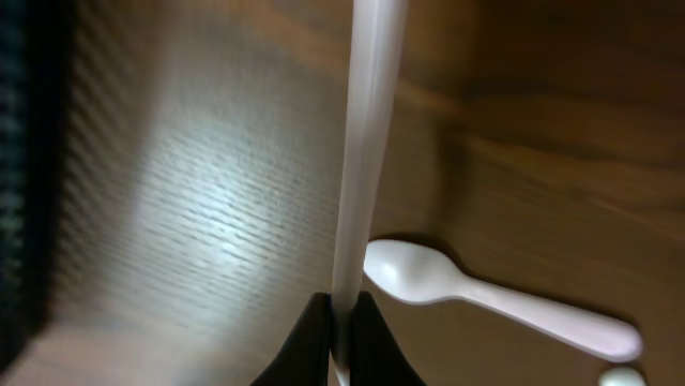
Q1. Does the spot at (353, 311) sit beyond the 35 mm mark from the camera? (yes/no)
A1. Yes

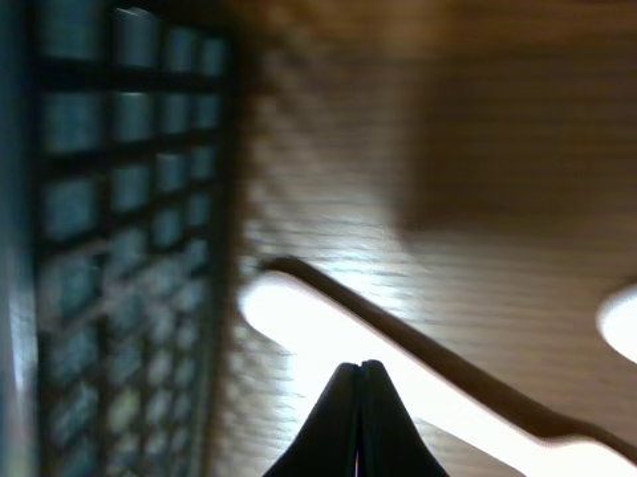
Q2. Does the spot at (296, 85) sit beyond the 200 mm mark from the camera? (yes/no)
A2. No

